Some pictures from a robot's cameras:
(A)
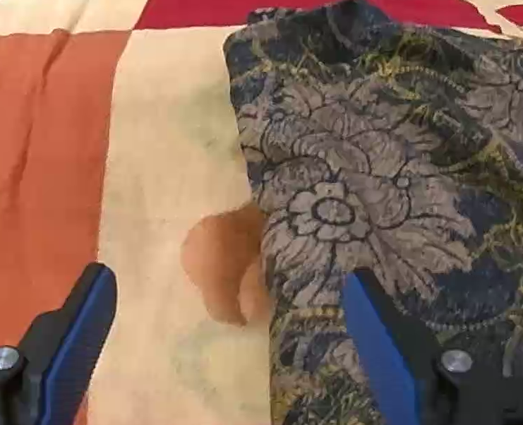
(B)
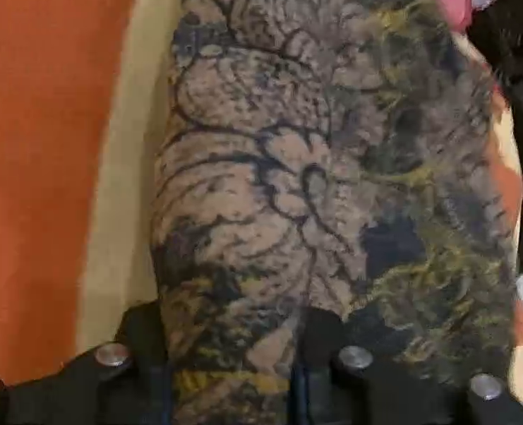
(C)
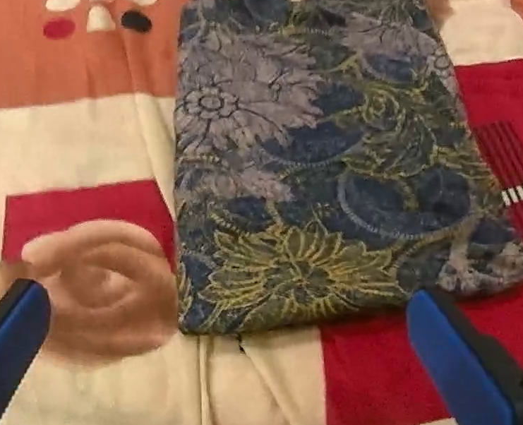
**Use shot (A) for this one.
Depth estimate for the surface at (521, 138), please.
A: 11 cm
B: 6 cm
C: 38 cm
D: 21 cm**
D: 21 cm

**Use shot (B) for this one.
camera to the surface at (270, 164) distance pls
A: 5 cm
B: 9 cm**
B: 9 cm

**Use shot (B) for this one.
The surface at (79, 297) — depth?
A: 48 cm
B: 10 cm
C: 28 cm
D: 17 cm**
B: 10 cm

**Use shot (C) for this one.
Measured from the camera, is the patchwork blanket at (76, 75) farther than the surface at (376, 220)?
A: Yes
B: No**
A: Yes

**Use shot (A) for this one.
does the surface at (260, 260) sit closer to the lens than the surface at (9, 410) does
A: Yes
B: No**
B: No

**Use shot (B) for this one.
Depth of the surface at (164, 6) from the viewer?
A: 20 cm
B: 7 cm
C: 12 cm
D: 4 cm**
C: 12 cm

